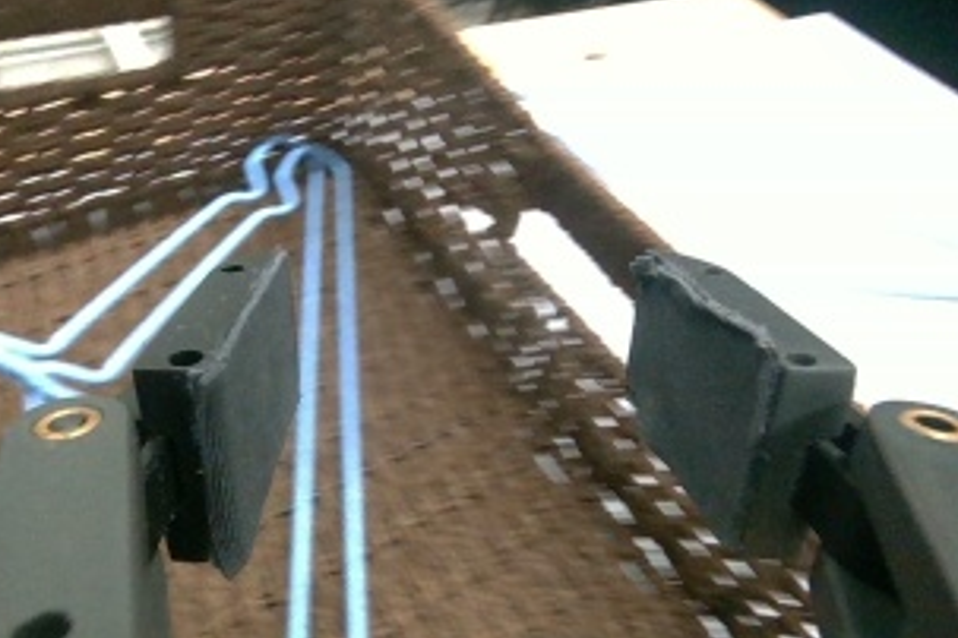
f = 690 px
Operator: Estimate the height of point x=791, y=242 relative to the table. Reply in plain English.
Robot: Its height is 0.0 cm.
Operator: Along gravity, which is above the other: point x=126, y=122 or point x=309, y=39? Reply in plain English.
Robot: It's point x=309, y=39.
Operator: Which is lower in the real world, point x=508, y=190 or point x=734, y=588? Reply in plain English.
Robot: Point x=734, y=588 is lower.
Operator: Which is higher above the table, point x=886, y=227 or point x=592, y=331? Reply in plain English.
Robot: It's point x=592, y=331.
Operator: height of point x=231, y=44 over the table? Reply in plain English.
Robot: Its height is 8.0 cm.
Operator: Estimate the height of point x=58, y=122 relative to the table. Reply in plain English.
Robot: It's 5.7 cm up.
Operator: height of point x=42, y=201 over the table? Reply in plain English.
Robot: It's 2.2 cm up.
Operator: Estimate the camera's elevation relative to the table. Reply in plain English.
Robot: It's 24.2 cm up.
